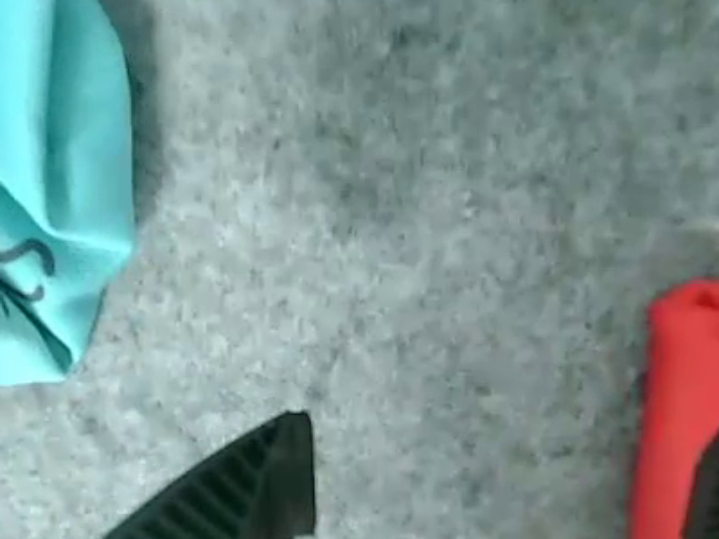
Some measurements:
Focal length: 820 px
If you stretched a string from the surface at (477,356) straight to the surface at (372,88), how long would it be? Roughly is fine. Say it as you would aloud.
Six centimetres.

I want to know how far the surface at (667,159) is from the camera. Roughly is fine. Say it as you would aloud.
Sixteen centimetres.

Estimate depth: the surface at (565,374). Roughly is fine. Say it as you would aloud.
Seventeen centimetres.

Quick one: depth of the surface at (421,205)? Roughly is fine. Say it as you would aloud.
Sixteen centimetres.

